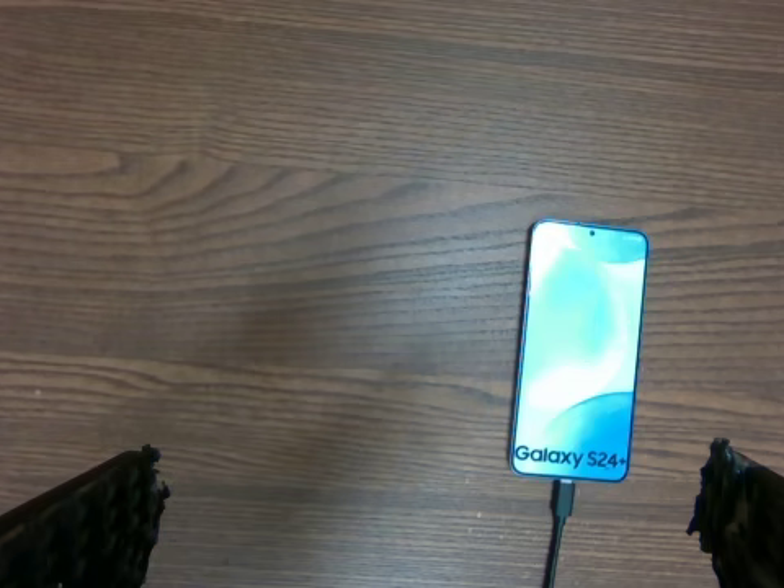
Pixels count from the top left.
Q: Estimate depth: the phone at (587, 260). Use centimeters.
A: 32.9
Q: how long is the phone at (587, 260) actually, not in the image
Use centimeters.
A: 15.6
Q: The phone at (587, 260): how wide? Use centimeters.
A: 7.4
